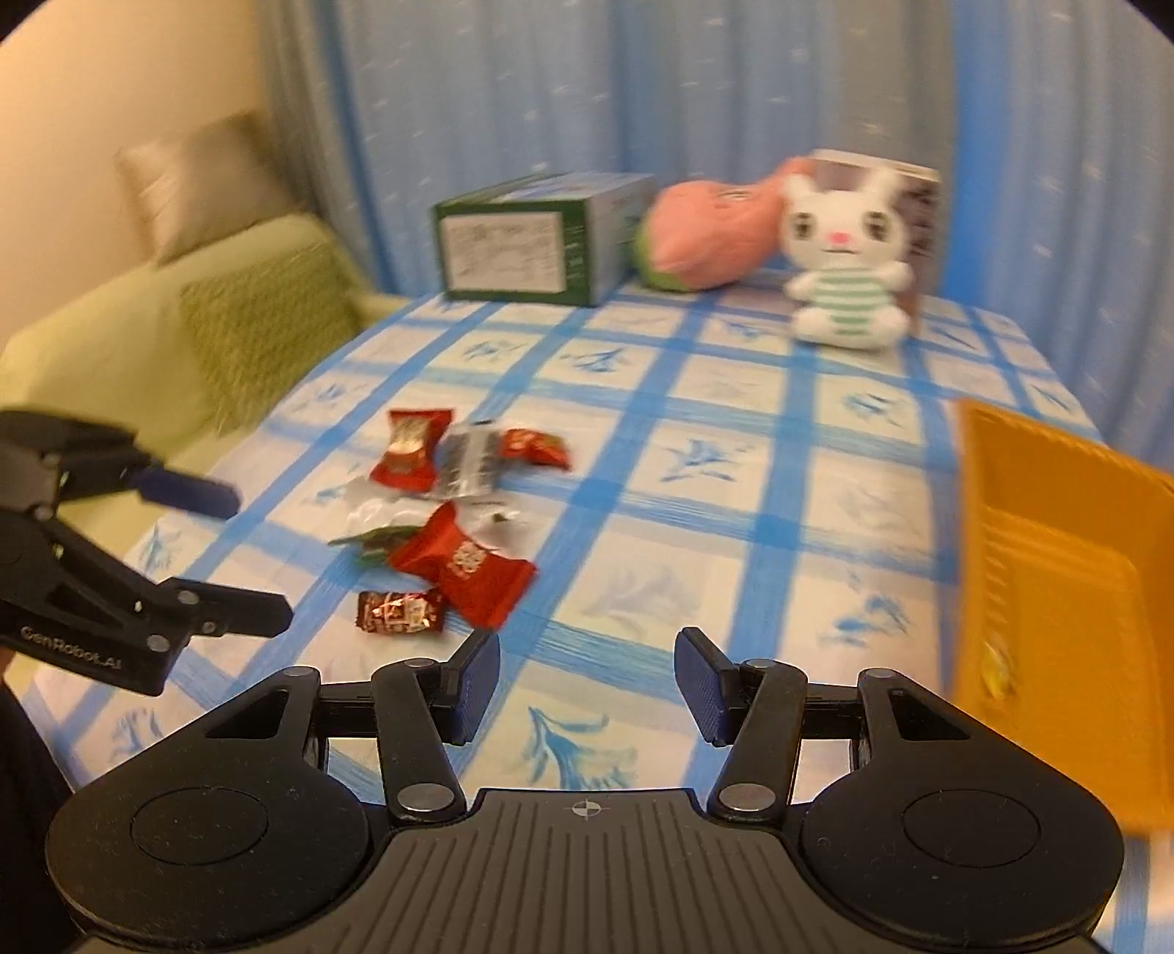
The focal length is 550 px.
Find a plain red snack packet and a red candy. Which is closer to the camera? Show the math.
Plain red snack packet: at (483, 584), depth ~ 28.0 cm
Red candy: at (519, 442), depth ~ 37.6 cm
Comparison: 28.0 < 37.6
Answer: plain red snack packet
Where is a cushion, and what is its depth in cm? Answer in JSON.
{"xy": [258, 326], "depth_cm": 102.6}
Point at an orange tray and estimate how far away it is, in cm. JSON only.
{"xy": [1029, 571], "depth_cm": 26.5}
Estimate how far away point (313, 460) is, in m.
0.411
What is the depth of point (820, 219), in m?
0.435
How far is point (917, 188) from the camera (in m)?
0.410
